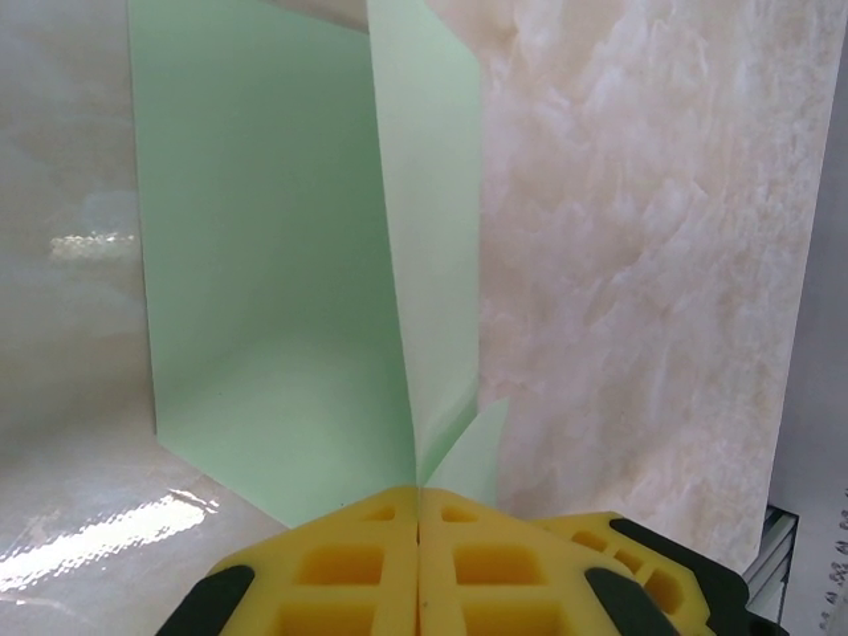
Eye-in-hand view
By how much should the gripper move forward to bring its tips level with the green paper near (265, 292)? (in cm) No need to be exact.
Roughly 5 centimetres.
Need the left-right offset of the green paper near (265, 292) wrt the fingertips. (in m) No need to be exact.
Left 0.04 metres.
